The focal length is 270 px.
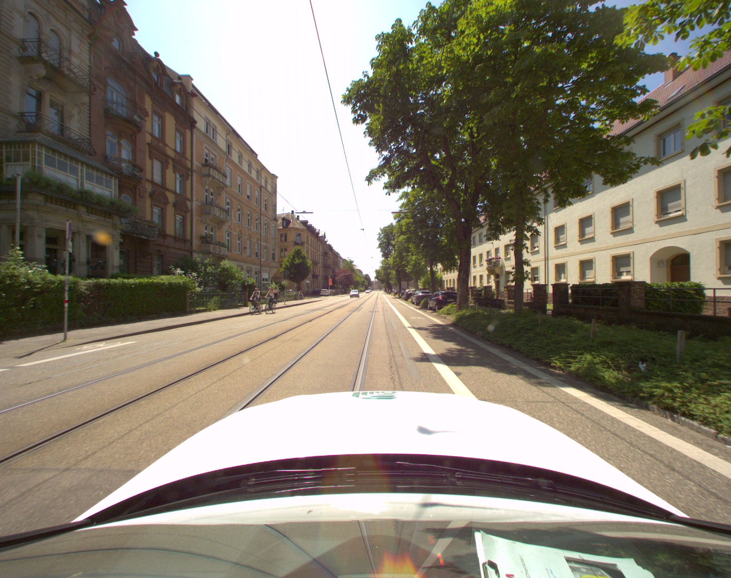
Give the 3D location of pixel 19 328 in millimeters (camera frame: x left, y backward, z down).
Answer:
(11195, -8706, 1302)

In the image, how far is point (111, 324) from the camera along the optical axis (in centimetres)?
1110

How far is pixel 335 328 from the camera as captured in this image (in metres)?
10.6

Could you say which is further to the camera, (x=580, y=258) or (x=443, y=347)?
(x=580, y=258)

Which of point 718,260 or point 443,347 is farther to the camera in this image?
point 718,260

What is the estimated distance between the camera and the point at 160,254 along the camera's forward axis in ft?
72.2

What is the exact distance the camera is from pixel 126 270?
19178mm

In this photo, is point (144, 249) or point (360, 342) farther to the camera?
point (144, 249)

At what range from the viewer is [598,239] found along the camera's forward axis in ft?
59.6

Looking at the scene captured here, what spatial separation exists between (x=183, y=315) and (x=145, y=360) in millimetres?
10983

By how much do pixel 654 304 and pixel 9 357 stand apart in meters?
19.2

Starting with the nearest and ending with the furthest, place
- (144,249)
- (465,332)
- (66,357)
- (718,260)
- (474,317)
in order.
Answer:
(66,357), (465,332), (474,317), (718,260), (144,249)

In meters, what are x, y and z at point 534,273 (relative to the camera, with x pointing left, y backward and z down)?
(-15.54, -25.96, -1.32)

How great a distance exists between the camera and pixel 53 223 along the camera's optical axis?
13053 mm

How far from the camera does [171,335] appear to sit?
8.99 m

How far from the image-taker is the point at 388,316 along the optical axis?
15.3 meters

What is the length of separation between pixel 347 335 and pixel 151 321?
31.8 feet

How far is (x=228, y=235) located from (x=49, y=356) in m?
28.6

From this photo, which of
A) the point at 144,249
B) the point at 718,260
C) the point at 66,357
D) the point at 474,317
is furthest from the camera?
the point at 144,249

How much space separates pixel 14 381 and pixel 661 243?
23.2 m

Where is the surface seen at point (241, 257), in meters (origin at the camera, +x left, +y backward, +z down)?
(16.41, -34.68, -3.78)

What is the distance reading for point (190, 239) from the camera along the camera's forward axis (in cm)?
2538

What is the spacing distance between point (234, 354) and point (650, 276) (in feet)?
66.1
